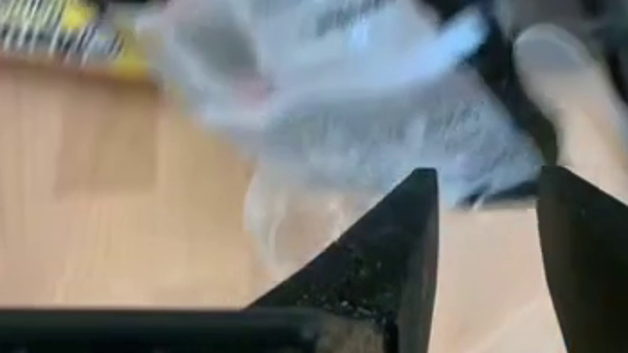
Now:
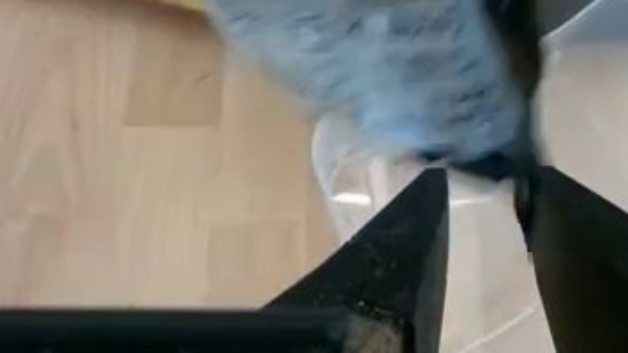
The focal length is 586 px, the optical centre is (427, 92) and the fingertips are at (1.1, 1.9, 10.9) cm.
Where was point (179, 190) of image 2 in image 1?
[116, 255]
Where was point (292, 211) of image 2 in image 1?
[232, 269]
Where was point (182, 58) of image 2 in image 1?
[113, 127]
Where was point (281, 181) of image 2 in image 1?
[220, 238]
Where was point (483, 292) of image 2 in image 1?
[450, 319]
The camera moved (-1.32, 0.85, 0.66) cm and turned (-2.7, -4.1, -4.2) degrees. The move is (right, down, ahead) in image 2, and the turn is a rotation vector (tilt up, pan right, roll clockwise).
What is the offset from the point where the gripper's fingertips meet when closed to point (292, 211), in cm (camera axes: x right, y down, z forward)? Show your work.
Same point in image 1: (232, 269)
Lens distortion: small
With the camera's turn undone = (232, 269) rotated by (2.7, 4.1, 4.2) degrees = (269, 223)
Shift in x = 269 - 292 = -23 px
Pixels from centre = 269 - 427 = -158 px
Depth = (focal length * move right - pixels from centre * move ahead) / shift = (586 * (-1.32) - (-158) * 0.66) / (-23) = (-773.52 - (-104.28)) / (-23) = -669.24 / (-23) = 29.1 cm
Right of the camera = (x - centre x) * depth / focal length = (292 - 427) * 29.1 / 586 = -6.7 cm
Down from the camera = (y - centre y) * depth / focal length = (211 - 92) * 29.1 / 586 = 5.9 cm
Offset = (right, down, depth) - fingertips = (-6.7, 5.9, 29.1) - (1.1, 1.9, 10.9) = (-7.8, 4.0, 18.2) cm
Between the fingers? no
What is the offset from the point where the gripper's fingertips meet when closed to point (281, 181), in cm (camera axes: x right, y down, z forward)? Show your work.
Same point in image 1: (220, 238)
Lens distortion: small
With the camera's turn undone = (220, 238) rotated by (2.7, 4.1, 4.2) degrees = (259, 193)
Shift in x = 259 - 281 = -22 px
Pixels from centre = 259 - 427 = -168 px
Depth = (focal length * move right - pixels from centre * move ahead) / shift = (586 * (-1.32) - (-168) * 0.66) / (-22) = (-773.52 - (-110.88)) / (-22) = -662.64 / (-22) = 30.1 cm
Right of the camera = (x - centre x) * depth / focal length = (281 - 427) * 30.1 / 586 = -7.5 cm
Down from the camera = (y - centre y) * depth / focal length = (181 - 92) * 30.1 / 586 = 4.6 cm
Offset = (right, down, depth) - fingertips = (-7.5, 4.6, 30.1) - (1.1, 1.9, 10.9) = (-8.6, 2.7, 19.2) cm
Between the fingers? no
